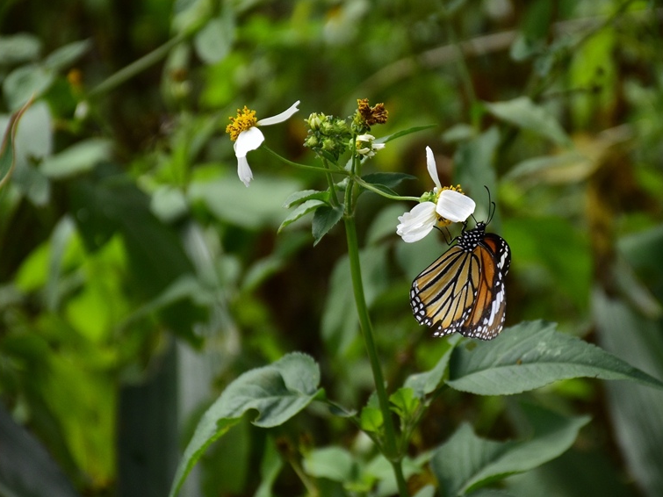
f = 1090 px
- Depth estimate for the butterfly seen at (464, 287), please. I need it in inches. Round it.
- 16 inches.
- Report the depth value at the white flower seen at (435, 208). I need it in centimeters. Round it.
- 36 centimeters.
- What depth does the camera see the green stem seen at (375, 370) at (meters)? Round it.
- 0.38 meters.
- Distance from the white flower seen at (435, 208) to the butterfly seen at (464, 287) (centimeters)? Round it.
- 6 centimeters.
